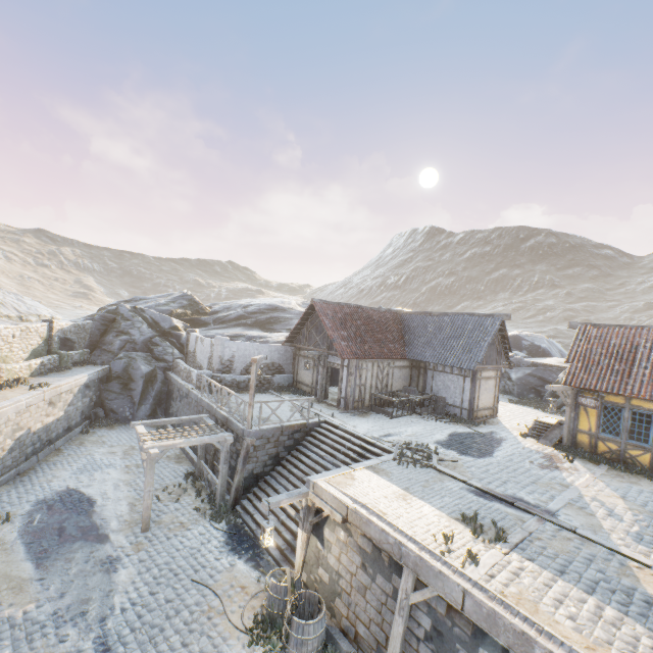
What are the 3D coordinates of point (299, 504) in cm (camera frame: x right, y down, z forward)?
(-80, 525, 962)

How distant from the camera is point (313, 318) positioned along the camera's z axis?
20156mm

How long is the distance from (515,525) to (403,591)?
139 inches

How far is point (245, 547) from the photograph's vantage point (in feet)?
37.1

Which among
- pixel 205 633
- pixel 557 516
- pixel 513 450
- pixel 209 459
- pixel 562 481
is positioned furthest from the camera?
pixel 209 459

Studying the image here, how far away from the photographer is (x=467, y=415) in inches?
704

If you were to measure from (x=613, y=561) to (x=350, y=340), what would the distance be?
42.7 feet

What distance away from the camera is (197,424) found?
15258 mm

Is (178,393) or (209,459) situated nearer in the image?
(209,459)

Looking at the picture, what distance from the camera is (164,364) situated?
24344mm

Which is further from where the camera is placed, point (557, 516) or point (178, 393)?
point (178, 393)

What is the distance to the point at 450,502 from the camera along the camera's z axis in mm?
9258

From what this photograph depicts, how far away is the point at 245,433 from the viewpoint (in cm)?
1353

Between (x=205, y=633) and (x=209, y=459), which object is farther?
(x=209, y=459)

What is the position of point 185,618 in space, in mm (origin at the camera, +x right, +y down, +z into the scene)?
(-3682, 7617, 8508)

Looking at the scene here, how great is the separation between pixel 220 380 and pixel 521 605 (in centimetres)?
1713

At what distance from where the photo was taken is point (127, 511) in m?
12.7

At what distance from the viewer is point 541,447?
14727mm

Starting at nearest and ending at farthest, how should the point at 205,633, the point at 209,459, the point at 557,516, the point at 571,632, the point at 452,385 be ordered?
the point at 571,632 → the point at 205,633 → the point at 557,516 → the point at 209,459 → the point at 452,385

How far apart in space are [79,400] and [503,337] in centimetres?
2555

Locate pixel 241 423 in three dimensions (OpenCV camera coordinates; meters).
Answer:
(-3.69, 4.22, 14.15)

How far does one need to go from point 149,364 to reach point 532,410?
27.3 m

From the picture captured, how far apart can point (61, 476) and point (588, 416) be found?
23.4 metres
